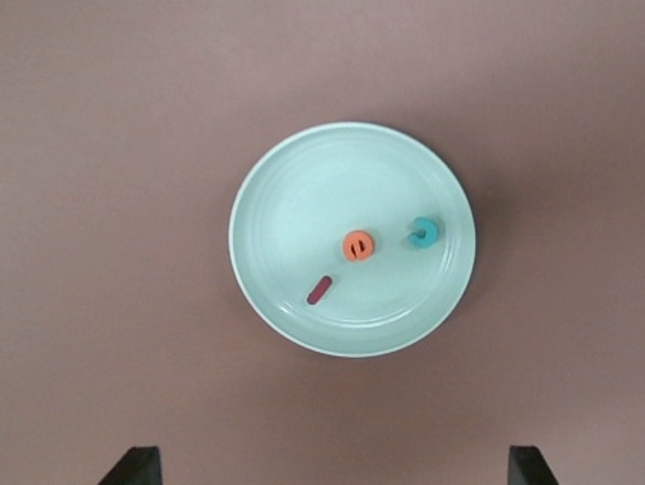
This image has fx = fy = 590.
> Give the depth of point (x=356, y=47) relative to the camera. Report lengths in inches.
17.8 in
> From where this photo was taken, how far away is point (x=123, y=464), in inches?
5.6 in
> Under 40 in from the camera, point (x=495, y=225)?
Yep
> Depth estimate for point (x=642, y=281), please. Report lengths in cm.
48.1 cm
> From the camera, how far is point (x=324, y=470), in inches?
22.3 in
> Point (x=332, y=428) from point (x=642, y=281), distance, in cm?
30.8 cm
